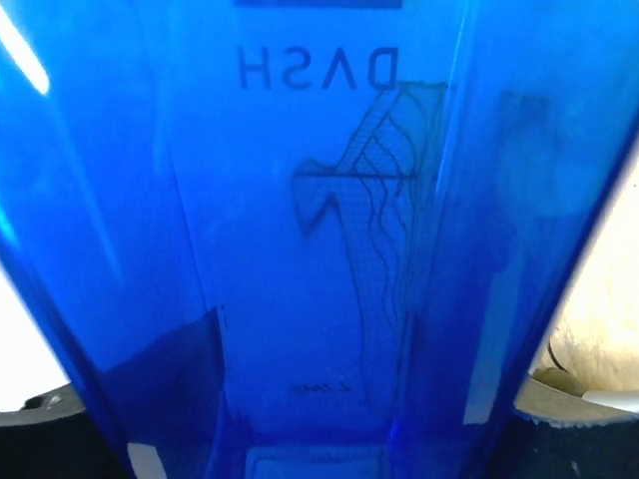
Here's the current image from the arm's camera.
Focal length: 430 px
| line length point (617, 338) to point (597, 300) (cm) | 3.4 |
| camera depth of point (597, 300) (cm) | 35.2 |
| range to point (617, 338) (cm) | 33.8 |
| lens-to-point (632, 251) distance (cm) | 32.4 |
